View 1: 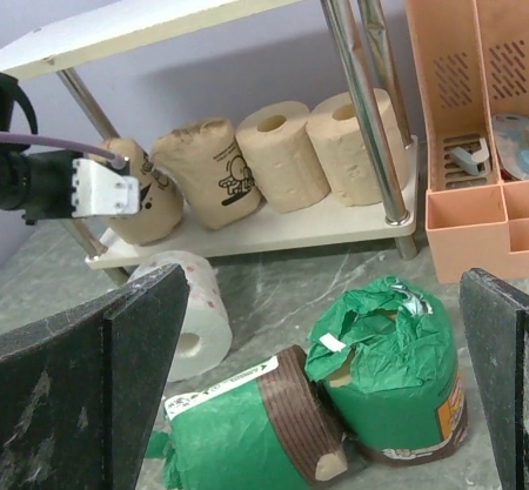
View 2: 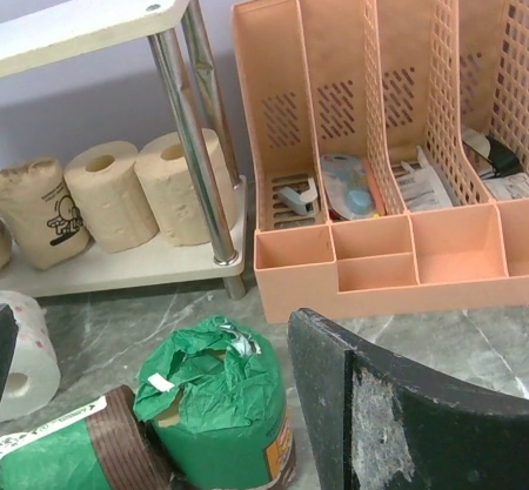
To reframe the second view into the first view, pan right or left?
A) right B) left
B
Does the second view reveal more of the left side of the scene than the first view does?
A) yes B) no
B
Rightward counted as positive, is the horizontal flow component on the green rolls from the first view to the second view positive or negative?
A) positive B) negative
B
